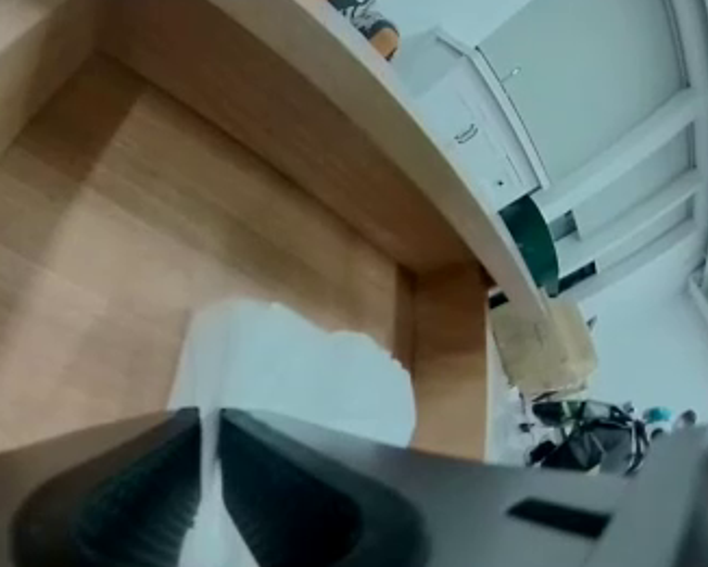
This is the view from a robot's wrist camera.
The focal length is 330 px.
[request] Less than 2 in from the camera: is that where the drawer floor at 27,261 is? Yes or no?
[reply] no
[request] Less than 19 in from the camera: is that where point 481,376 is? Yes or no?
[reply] yes
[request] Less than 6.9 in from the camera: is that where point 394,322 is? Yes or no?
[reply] no
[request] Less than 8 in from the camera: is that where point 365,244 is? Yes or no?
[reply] no
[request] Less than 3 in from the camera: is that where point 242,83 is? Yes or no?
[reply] no
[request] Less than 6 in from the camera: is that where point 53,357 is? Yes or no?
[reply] yes
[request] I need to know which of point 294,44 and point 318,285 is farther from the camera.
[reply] point 318,285
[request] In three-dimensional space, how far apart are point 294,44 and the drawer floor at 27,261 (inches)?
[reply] 4.9 in
